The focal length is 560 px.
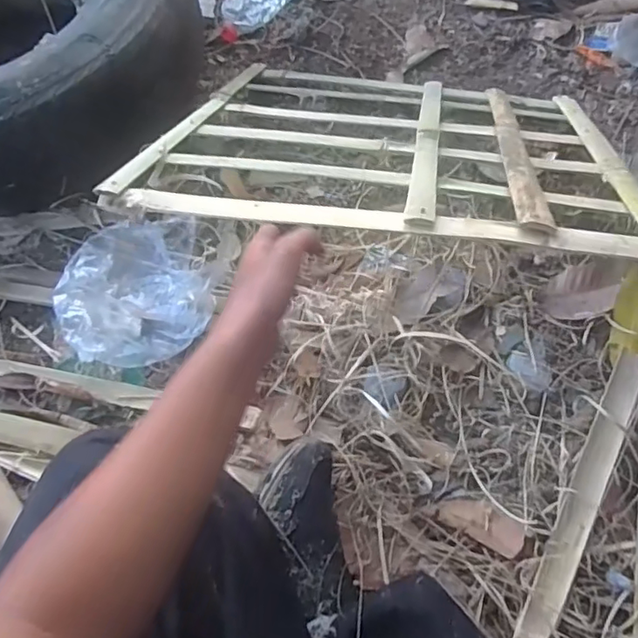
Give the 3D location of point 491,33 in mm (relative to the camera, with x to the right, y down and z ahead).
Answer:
(309, -512, 934)

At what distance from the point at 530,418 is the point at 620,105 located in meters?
0.54

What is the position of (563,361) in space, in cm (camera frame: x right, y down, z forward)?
(29.5, 4.6, 68.5)

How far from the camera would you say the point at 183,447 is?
1.254 ft

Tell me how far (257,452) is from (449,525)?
0.22 metres

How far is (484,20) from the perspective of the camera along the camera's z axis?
0.94m

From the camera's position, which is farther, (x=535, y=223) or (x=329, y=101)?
(x=329, y=101)

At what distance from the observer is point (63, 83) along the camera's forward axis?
2.132 feet

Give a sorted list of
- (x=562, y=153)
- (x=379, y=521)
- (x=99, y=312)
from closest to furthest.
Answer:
1. (x=379, y=521)
2. (x=99, y=312)
3. (x=562, y=153)

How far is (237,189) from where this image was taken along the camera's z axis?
0.81 metres

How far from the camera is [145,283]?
741 mm

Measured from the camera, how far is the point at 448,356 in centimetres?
67.6

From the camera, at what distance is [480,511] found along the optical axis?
2.022 feet

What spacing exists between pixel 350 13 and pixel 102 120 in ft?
1.73

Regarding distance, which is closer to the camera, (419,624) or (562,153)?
(419,624)

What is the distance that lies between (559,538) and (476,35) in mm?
803

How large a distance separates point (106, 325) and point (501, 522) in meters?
0.50

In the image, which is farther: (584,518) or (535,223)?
(584,518)

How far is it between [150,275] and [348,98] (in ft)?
1.31

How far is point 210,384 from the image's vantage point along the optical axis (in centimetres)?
39.4

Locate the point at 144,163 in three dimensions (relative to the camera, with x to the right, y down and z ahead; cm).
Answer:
(-17.8, -16.3, 56.3)

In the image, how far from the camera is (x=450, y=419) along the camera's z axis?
2.221 feet

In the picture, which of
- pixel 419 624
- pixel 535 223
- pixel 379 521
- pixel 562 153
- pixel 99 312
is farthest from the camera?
pixel 562 153
